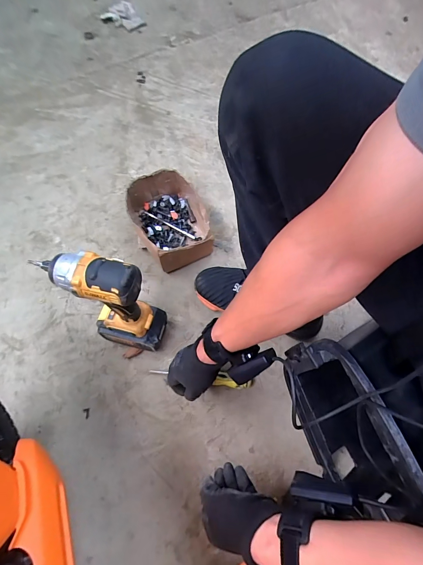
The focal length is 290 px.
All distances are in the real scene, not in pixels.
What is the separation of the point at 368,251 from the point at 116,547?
2.006 ft

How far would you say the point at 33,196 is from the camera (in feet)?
2.507

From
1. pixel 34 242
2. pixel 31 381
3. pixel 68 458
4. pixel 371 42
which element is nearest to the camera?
pixel 68 458

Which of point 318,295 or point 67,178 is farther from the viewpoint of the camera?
point 67,178

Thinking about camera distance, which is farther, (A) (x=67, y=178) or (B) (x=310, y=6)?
(B) (x=310, y=6)

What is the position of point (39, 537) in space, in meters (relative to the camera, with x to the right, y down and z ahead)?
(-0.192, 0.284, 0.325)

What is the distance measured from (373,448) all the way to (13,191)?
987mm

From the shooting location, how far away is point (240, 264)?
0.677 m

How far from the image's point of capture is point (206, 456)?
1.771ft

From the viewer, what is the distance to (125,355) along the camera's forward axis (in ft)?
1.963

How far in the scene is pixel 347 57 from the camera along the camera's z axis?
239 mm

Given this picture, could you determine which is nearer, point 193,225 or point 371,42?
point 193,225

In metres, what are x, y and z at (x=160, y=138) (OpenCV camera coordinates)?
(-0.147, -0.412, 0.832)

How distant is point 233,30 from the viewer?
101.2 centimetres

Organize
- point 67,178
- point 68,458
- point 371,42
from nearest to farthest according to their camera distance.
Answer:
point 68,458 → point 67,178 → point 371,42

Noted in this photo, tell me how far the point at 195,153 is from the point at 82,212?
34.4cm

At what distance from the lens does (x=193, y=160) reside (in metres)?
0.805

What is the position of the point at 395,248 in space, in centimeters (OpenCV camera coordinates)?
(13.4, -2.5, 21.3)

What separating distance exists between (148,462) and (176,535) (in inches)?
4.76

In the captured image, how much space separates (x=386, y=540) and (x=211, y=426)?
371 mm

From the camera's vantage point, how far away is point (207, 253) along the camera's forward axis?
0.658 metres

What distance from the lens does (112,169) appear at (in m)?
0.786

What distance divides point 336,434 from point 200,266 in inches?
16.79
